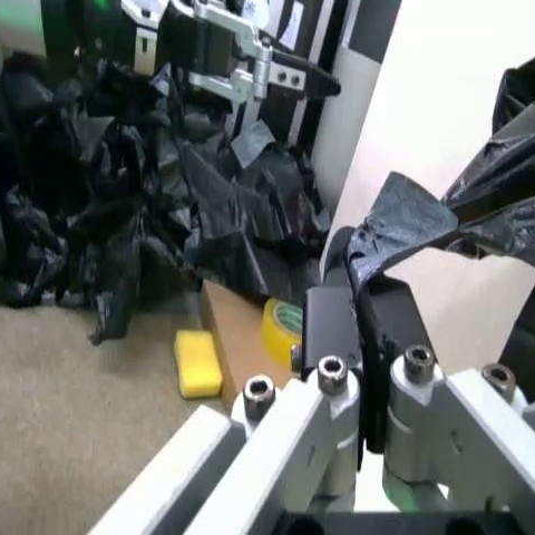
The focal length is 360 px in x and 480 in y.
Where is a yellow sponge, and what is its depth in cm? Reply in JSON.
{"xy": [198, 362], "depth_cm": 65.8}
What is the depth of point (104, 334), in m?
0.576
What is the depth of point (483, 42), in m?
0.556
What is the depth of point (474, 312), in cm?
54.3
